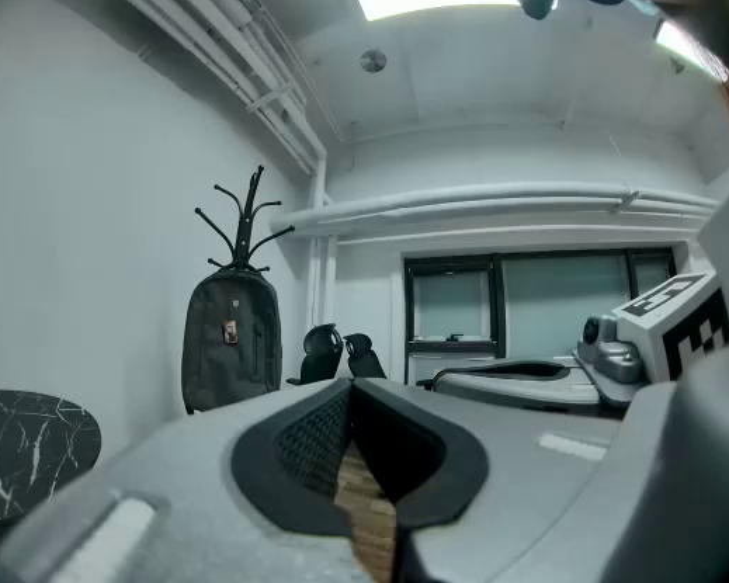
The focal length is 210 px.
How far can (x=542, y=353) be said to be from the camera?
1.71 meters

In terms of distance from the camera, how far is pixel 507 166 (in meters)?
1.58

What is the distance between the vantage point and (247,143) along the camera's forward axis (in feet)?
4.72

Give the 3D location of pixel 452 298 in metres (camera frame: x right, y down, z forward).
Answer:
(0.906, 0.078, 2.098)

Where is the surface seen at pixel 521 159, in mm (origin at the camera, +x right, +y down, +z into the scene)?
(1516, -1220, 1547)

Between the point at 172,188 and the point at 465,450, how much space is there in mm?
1606

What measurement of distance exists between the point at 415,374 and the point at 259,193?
2.30m

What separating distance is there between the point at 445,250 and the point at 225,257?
74.48 inches

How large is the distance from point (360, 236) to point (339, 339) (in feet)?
3.79

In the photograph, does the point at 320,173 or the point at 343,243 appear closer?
the point at 320,173

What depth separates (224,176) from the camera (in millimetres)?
1269

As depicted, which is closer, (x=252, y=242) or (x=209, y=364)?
(x=209, y=364)

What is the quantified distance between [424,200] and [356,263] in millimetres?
906

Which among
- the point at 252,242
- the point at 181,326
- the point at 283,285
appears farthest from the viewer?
the point at 283,285

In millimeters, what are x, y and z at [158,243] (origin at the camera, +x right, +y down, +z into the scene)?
(-1161, -254, 870)

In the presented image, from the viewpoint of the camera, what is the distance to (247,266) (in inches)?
25.83

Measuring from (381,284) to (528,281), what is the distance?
1485 mm

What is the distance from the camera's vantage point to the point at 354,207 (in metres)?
1.55

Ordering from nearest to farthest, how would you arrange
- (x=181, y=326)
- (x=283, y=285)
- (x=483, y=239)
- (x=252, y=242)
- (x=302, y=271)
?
(x=181, y=326) → (x=252, y=242) → (x=483, y=239) → (x=283, y=285) → (x=302, y=271)

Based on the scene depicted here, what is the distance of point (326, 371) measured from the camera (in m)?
1.23

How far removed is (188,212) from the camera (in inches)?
41.10

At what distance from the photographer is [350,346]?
1462 millimetres

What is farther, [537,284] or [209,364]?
[537,284]
